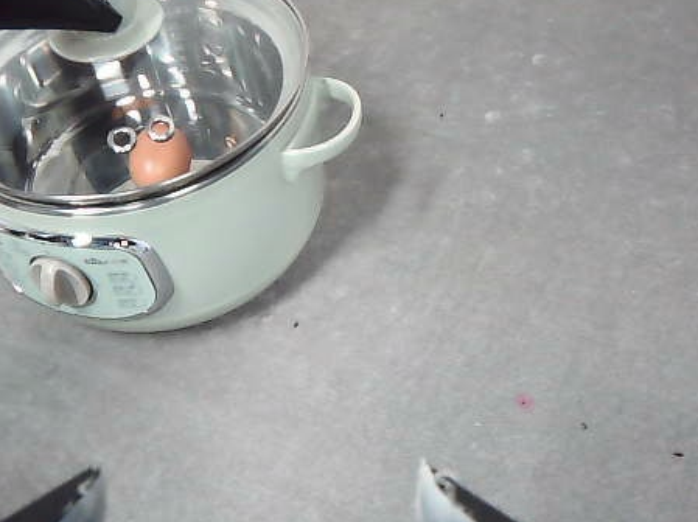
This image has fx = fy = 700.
**Is it true that advancing the gripper 200 mm would make its fingertips overshoot the lid? (Y/N)**
N

**What 3D move in camera directions (left/right, up/down, forward/back) takes the pot near column 139, row 162 to the position of the lid near column 52, row 115?**
68 mm left / 42 mm up / 34 mm forward

